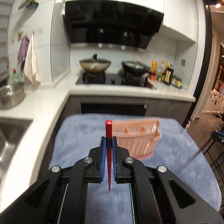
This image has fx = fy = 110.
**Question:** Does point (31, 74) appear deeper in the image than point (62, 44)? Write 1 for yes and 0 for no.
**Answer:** 0

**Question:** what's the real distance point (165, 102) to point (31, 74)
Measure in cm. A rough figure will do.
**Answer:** Approx. 118 cm.

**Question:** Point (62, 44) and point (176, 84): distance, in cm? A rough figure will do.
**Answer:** Approx. 138 cm.

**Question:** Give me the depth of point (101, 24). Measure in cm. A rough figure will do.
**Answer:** Approx. 76 cm.

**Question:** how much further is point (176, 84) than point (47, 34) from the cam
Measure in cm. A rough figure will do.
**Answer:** Approx. 67 cm.

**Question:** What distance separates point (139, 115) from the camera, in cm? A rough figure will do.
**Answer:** Approx. 100 cm.

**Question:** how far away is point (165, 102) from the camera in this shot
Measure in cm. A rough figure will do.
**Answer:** Approx. 94 cm.

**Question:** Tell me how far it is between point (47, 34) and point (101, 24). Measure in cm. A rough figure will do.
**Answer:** Approx. 54 cm.

